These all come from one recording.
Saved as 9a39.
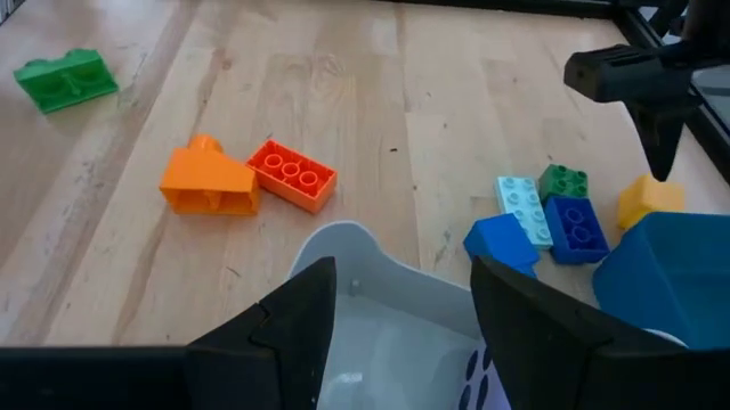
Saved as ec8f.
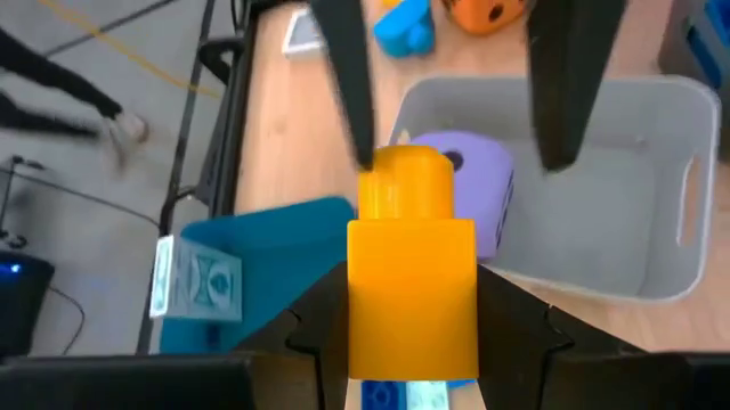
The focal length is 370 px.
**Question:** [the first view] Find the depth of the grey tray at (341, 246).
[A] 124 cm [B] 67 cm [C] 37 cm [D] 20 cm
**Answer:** D

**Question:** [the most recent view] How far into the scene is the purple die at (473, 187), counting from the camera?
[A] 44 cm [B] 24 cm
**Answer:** B

